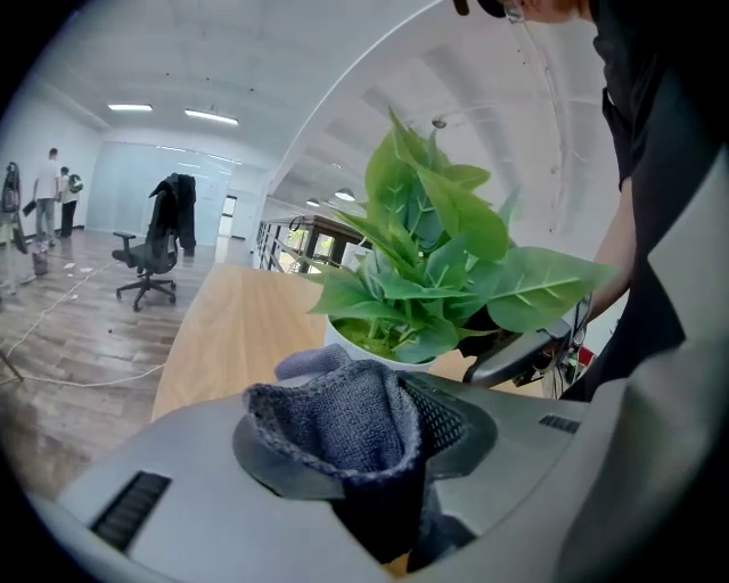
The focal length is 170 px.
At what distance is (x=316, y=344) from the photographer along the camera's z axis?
285 mm

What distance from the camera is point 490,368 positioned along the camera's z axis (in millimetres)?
115

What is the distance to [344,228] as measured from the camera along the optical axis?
2.761 ft

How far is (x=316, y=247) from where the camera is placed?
0.808m
